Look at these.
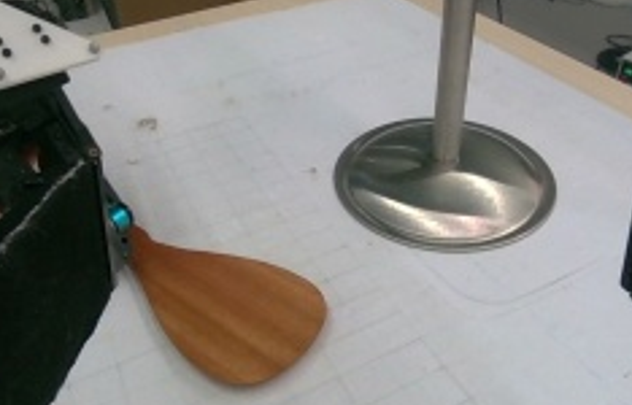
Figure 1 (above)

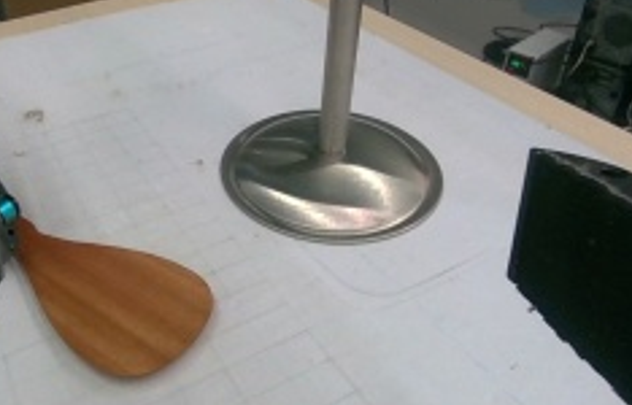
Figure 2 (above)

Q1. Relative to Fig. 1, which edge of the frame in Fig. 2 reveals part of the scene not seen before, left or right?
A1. Right.

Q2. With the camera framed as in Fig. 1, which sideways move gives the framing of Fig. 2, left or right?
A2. Right.

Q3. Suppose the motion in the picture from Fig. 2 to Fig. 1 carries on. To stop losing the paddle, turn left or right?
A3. Right.

